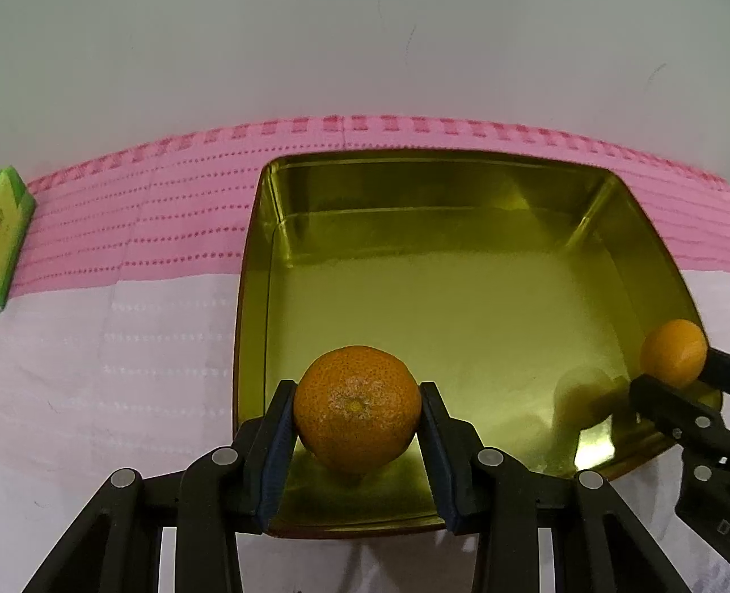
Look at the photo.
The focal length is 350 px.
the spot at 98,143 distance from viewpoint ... 253 millimeters
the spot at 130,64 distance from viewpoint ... 200 millimeters
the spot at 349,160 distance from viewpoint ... 179 millimeters
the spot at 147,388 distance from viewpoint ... 156 millimeters
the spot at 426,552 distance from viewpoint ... 123 millimeters
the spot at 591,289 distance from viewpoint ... 199 millimeters
